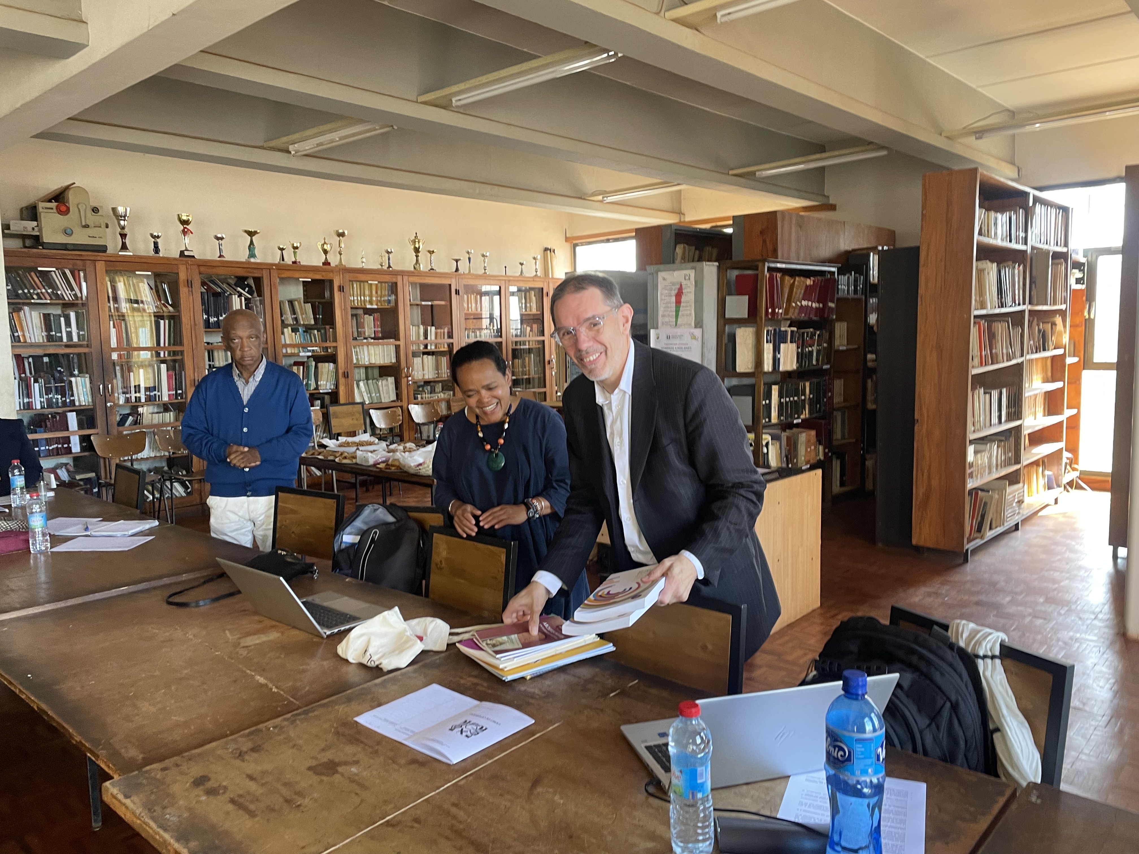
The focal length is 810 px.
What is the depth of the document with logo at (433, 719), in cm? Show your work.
Edges: (355, 718), (533, 721)
Actual size ≈ 37.3 cm
Size in pixels = sqrt((533 - 355)^2 + (721 - 718)^2) = 178 px
Depth = focal length * actual size / size in pixels = 810 * 37.3 / 178 = 169.7 cm
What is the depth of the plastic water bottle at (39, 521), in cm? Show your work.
Edges: (36, 484), (42, 552)
Actual size ≈ 28.5 cm
Size in pixels = sqrt((42 - 36)^2 + (552 - 484)^2) = 68 px
Depth = focal length * actual size / size in pixels = 810 * 28.5 / 68 = 339.5 cm
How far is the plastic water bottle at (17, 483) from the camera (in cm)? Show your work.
Edges: (15, 459), (18, 506)
Actual size ≈ 23.6 cm
Size in pixels = sqrt((18 - 15)^2 + (506 - 459)^2) = 47 px
Depth = focal length * actual size / size in pixels = 810 * 23.6 / 47 = 406.7 cm
